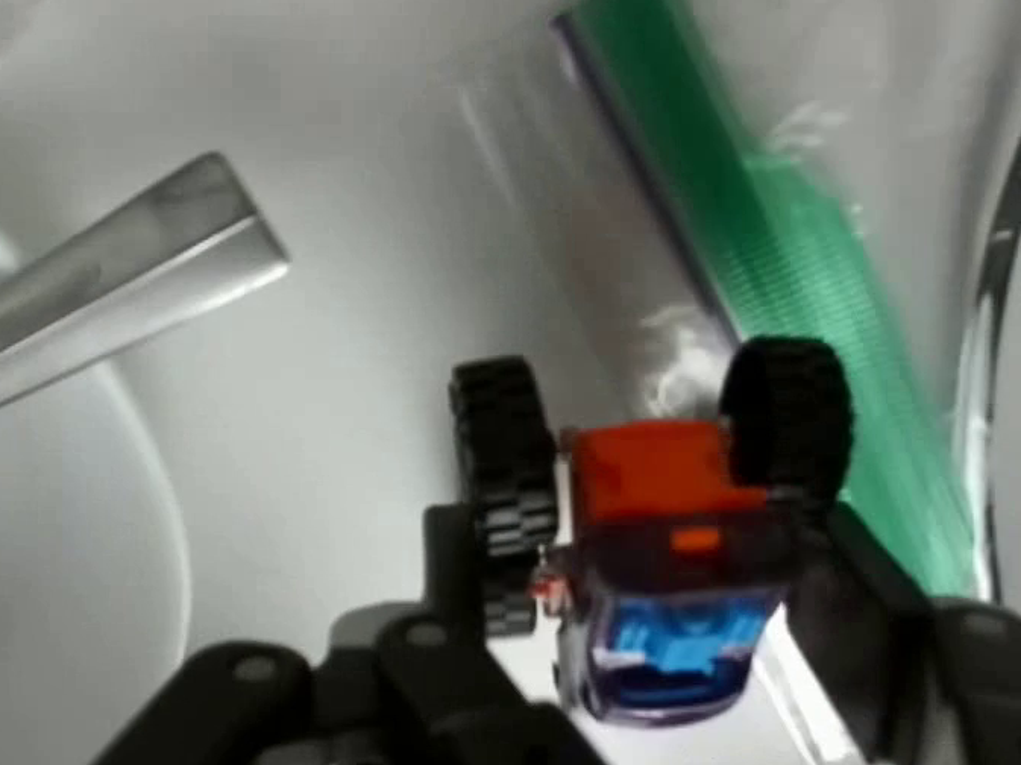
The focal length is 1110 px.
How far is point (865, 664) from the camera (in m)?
0.14
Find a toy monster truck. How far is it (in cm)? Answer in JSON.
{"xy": [654, 547], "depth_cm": 14.4}
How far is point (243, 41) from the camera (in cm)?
16.0
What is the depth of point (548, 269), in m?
0.18
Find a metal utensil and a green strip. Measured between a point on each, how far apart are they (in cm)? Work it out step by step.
Metal utensil: at (62, 317), depth ≈ 16.3 cm
Green strip: at (804, 305), depth ≈ 17.5 cm
Gap in the image plane ≈ 11.3 cm
Depth gap = 17.5 − 16.3 = 1.2 cm
Total distance = √(gap in the image plane² + depth gap²) = √(11.3² + 1.2²) = 11.4 cm
